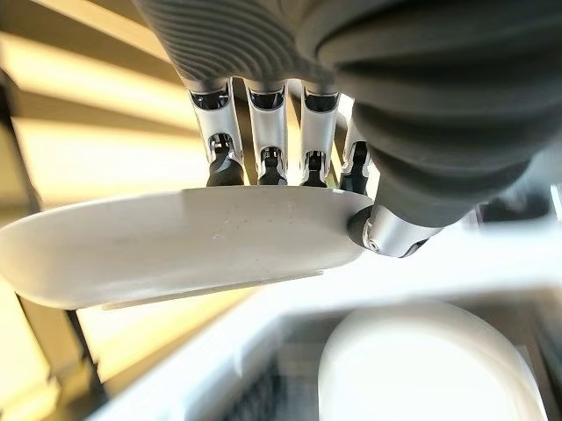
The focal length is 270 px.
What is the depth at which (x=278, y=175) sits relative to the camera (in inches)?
6.54

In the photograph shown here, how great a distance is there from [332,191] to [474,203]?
42 mm

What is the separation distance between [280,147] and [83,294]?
12.0 centimetres

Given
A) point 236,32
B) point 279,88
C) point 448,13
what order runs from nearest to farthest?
point 448,13 → point 236,32 → point 279,88

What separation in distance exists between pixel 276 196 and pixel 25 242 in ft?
0.24

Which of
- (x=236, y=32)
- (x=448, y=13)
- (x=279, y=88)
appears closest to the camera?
(x=448, y=13)

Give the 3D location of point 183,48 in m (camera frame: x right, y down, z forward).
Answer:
(-0.029, -0.050, 0.077)

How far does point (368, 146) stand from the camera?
0.241 ft

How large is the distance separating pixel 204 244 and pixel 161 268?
15 mm

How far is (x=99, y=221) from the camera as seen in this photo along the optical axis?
75 mm

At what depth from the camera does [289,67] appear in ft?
0.26

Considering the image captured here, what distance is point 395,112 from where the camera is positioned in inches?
2.27

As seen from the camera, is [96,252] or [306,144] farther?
[306,144]

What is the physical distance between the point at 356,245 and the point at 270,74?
0.07 m

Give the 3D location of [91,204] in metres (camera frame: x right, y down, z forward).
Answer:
(-0.052, -0.006, 0.074)

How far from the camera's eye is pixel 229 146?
141mm

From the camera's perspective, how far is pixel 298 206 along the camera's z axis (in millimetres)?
91

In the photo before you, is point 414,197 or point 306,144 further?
point 306,144

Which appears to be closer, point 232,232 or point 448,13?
point 448,13

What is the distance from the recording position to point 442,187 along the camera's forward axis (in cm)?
6.5

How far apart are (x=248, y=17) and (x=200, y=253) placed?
0.205 ft

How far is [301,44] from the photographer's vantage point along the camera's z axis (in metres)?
0.06

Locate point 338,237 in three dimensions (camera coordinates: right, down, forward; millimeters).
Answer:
(20, 4, 103)
